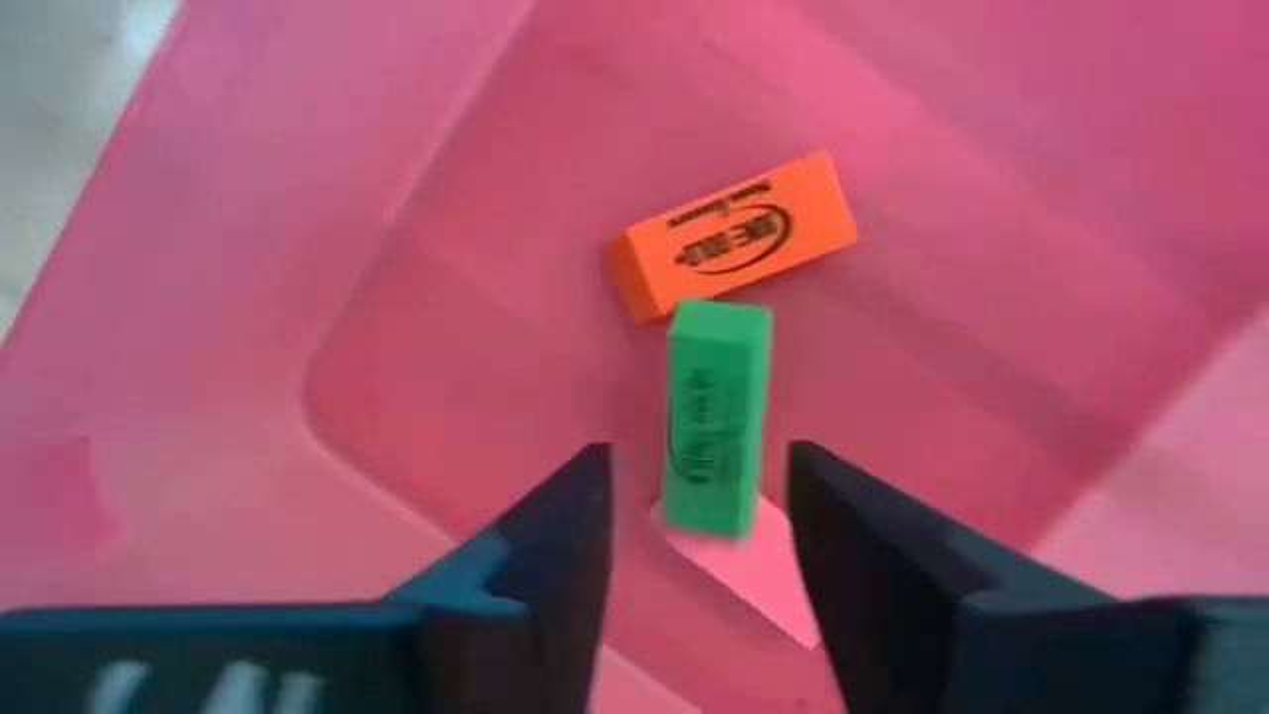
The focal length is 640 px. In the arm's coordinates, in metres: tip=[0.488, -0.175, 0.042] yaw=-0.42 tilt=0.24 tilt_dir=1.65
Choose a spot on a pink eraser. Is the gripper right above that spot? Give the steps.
Pink eraser: pixel (750, 564)
Where the gripper would land: (712, 438)
Error right in the image ~ 0.010 m
Error up in the image ~ -0.034 m
Image right, in the arm's axes = (cos(yaw), sin(yaw)) = (cos(-0.42), sin(-0.42)) = (0.913, -0.408)
Image up, in the arm's axes = (-sin(yaw), cos(yaw)) = (0.408, 0.913)
Move = error right * image right + error up * image up = 0.010 * (0.913, -0.408) + (-0.034) * (0.408, 0.913) = (-0.005, -0.035) m
Goal = tip + move = (0.488, -0.175) + (-0.005, -0.035) = (0.483, -0.210) m
Length of the move = sqrt((-0.005)**2 + (-0.035)**2) = 0.035 m
Lined up (within 0.02 m)? 0.035 >= 0.02, so no
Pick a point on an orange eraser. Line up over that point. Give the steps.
Orange eraser: pixel (774, 221)
Where the gripper would land: (712, 438)
Error right in the image ~ 0.013 m
Error up in the image ~ 0.043 m
Image right, in the arm's axes = (cos(yaw), sin(yaw)) = (cos(-0.42), sin(-0.42)) = (0.913, -0.408)
Image up, in the arm's axes = (-sin(yaw), cos(yaw)) = (0.408, 0.913)
Move = error right * image right + error up * image up = 0.013 * (0.913, -0.408) + 0.043 * (0.408, 0.913) = (0.029, 0.034) m
Goal = tip + move = (0.488, -0.175) + (0.029, 0.034) = (0.517, -0.141) m
Length of the move = sqrt(0.029**2 + 0.034**2) = 0.045 m
Already lined up (within 0.02 m)? 0.045 >= 0.02, so no
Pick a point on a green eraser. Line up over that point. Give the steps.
Green eraser: pixel (720, 334)
Where the gripper would land: (712, 438)
Error right in the image ~ 0.002 m
Error up in the image ~ 0.021 m
Image right, in the arm's axes = (cos(yaw), sin(yaw)) = (cos(-0.42), sin(-0.42)) = (0.913, -0.408)
Image up, in the arm's axes = (-sin(yaw), cos(yaw)) = (0.408, 0.913)
Move = error right * image right + error up * image up = 0.002 * (0.913, -0.408) + 0.021 * (0.408, 0.913) = (0.010, 0.018) m
Goal = tip + move = (0.488, -0.175) + (0.010, 0.018) = (0.498, -0.157) m
Length of the move = sqrt(0.010**2 + 0.018**2) = 0.021 m
Already lined up (within 0.02 m)? 0.021 >= 0.02, so no
